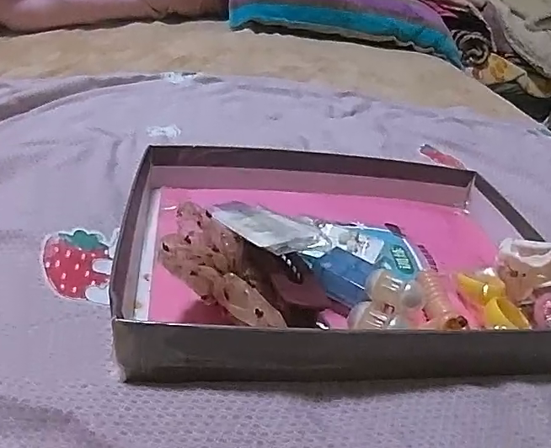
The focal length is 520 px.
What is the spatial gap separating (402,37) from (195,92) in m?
0.830

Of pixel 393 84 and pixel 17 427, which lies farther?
pixel 393 84

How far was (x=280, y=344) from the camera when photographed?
0.245 m

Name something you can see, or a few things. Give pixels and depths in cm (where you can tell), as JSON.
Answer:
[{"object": "spotted bow hair clip", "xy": [223, 277], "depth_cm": 28.8}, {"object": "orange spiral hair tie", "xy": [440, 297]}, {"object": "shallow dark box", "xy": [342, 356], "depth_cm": 25.4}, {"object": "striped pillow", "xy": [342, 8], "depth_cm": 124.3}]

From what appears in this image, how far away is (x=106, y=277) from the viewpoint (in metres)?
0.324

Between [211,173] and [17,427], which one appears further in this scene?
[211,173]

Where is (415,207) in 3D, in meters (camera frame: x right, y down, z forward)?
(0.128, -0.018, 0.469)

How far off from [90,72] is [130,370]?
0.684 metres

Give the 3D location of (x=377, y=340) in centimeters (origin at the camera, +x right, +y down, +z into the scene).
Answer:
(5.2, 5.7, 25.2)

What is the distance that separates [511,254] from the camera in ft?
1.196

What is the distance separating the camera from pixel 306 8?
1232 mm

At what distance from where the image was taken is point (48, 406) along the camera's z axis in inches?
8.72

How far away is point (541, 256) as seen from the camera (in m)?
0.337

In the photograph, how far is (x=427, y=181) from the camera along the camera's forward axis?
1.562 feet

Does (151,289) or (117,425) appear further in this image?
(151,289)

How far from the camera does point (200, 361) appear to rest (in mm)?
245

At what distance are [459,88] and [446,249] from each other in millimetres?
738

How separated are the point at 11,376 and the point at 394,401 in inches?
7.98
